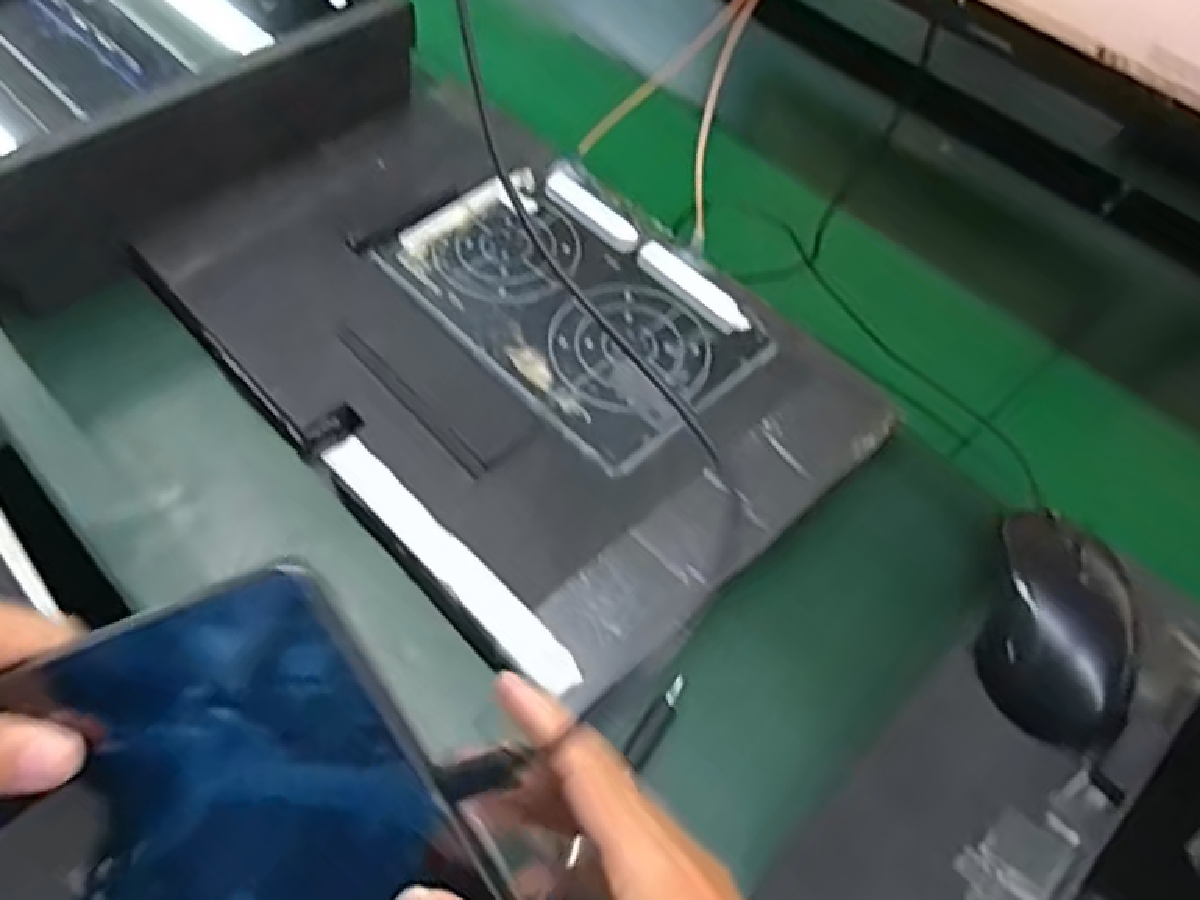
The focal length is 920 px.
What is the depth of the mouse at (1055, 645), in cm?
44.2
